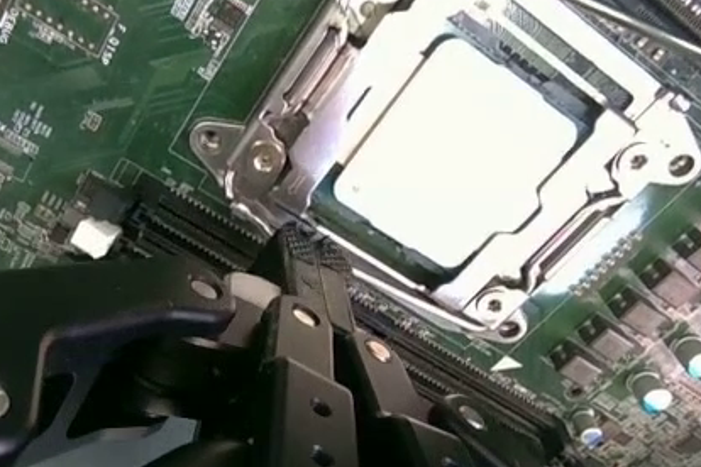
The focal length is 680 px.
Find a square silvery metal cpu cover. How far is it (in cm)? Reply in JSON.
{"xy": [458, 141], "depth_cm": 14.6}
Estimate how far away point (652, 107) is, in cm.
14.5
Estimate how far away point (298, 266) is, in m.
0.140
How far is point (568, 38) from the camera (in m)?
0.140
